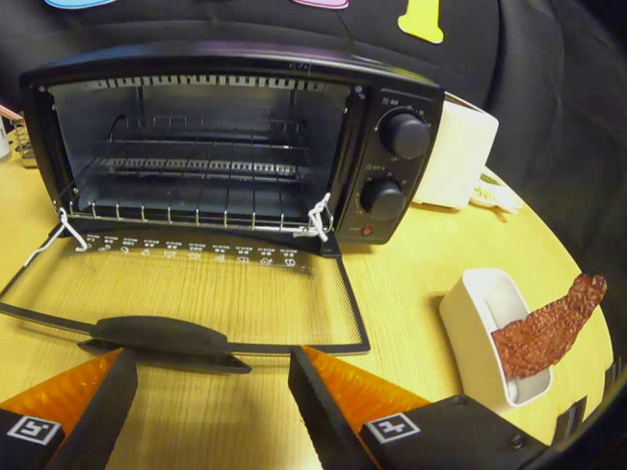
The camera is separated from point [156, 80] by 6 inches.
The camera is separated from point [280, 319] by 9 inches.
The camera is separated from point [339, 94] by 9 inches.
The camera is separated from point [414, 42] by 26 inches.
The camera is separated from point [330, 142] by 10 inches.
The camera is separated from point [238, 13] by 21 inches.
